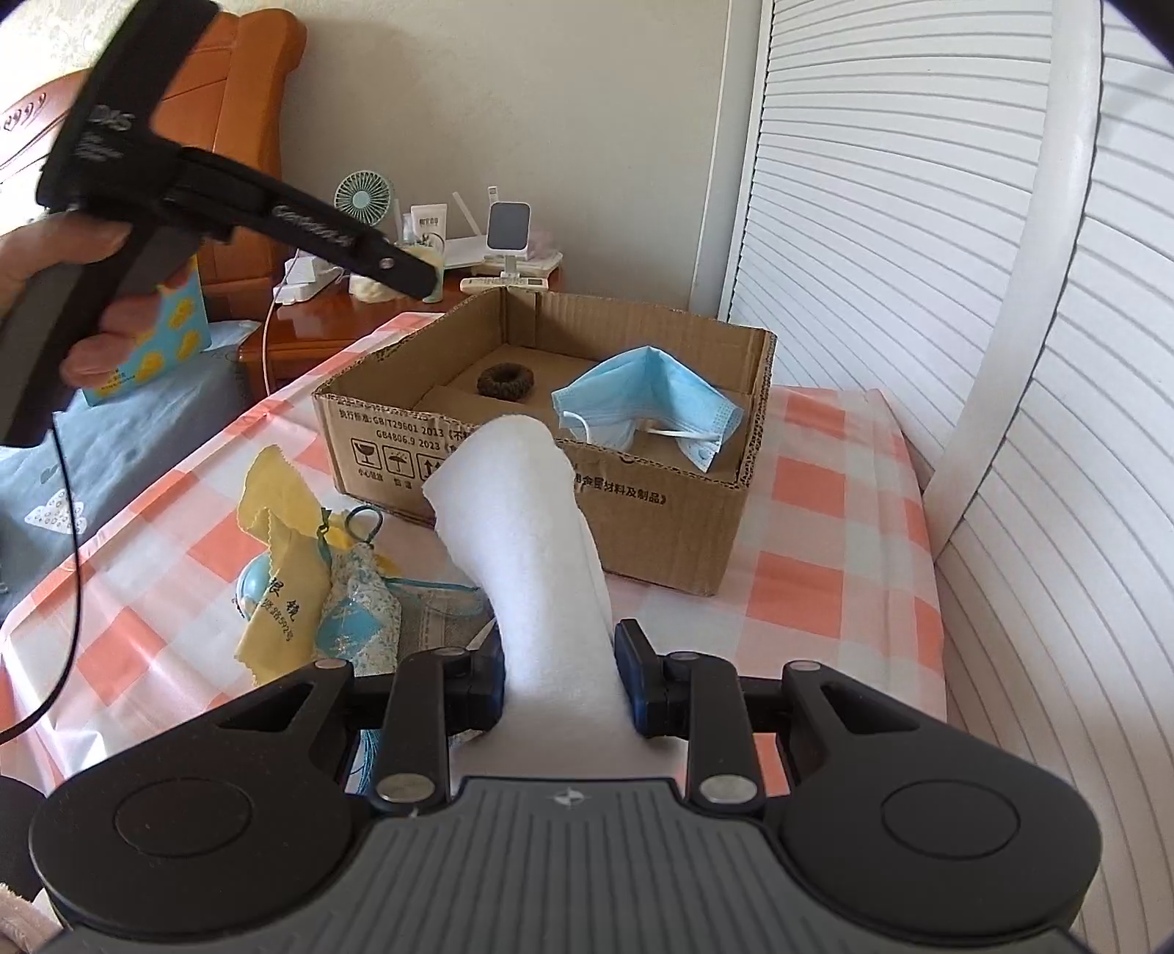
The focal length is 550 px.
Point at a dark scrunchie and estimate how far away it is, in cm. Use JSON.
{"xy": [505, 381], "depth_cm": 43.8}
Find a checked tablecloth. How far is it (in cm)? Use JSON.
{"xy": [830, 542], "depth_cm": 33.0}
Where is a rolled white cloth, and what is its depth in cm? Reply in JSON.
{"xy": [529, 528], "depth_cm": 13.7}
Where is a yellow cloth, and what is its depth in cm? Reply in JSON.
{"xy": [283, 558], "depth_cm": 23.7}
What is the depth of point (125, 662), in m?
0.227
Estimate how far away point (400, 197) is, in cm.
91.5
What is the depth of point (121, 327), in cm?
14.5
